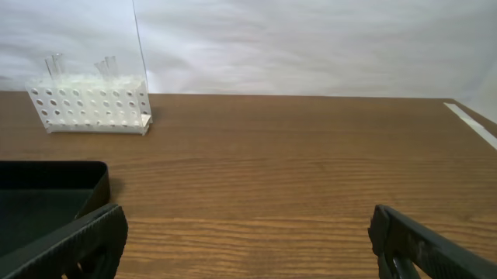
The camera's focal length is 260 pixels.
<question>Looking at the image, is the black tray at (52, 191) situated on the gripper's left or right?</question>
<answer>Left</answer>
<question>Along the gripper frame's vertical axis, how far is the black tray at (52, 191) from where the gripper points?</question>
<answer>0.144 m down</answer>
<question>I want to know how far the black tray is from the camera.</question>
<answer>~0.337 m</answer>
